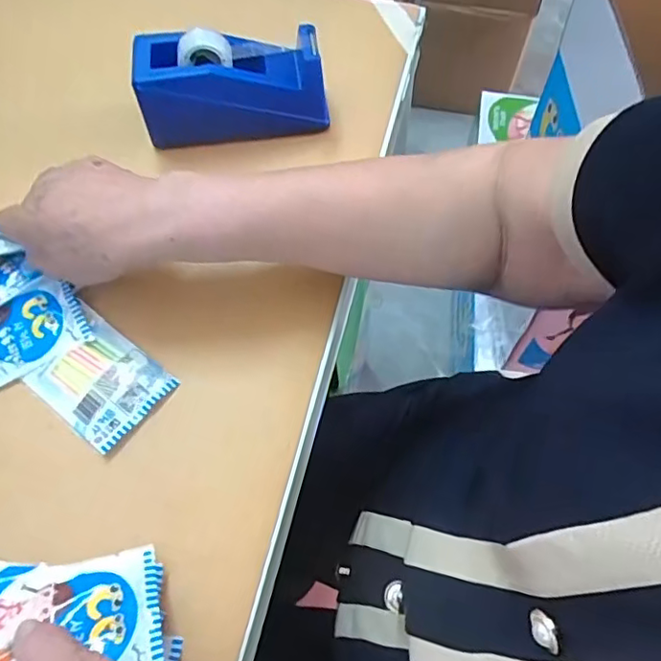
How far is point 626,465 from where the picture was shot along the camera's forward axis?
0.687ft

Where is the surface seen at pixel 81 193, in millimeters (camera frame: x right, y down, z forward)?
(-155, -85, 361)

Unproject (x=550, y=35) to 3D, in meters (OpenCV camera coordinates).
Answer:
(0.575, -0.770, 1.517)

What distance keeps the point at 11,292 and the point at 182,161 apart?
0.567 feet

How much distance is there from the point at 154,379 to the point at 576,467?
26.8cm

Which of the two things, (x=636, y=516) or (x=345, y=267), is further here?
(x=345, y=267)

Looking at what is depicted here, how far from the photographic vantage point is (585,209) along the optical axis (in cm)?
29.4

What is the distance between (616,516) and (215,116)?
406 millimetres

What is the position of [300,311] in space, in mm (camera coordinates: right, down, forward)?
(-21, -13, 406)

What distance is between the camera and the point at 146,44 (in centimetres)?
45.2

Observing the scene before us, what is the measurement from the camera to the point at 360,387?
1.077 meters

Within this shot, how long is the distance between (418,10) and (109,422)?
0.486 m

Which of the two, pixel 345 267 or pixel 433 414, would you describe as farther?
pixel 433 414

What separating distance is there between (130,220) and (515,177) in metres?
0.230

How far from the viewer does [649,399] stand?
0.210 meters

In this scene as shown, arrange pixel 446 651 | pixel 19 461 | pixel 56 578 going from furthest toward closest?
pixel 19 461 → pixel 56 578 → pixel 446 651

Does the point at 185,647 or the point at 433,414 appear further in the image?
the point at 433,414

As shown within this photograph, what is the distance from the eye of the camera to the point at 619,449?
8.43 inches

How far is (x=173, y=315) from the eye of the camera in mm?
412

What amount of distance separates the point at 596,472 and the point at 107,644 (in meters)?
0.245

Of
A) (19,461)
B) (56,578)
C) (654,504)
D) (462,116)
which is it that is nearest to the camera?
(654,504)

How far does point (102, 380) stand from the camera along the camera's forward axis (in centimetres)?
38.4

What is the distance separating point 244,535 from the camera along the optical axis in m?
0.353
